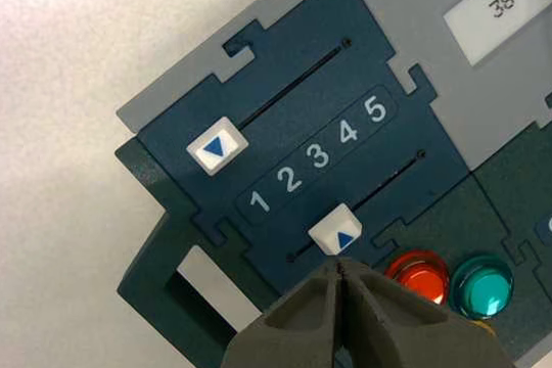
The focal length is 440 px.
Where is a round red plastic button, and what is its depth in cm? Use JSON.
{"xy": [419, 277], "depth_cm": 19.2}
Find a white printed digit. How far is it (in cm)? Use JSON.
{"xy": [289, 180], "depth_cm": 17.8}
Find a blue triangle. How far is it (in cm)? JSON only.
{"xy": [346, 240], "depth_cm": 17.9}
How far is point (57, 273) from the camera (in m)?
0.25
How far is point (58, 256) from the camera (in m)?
0.25
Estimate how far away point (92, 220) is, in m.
0.25
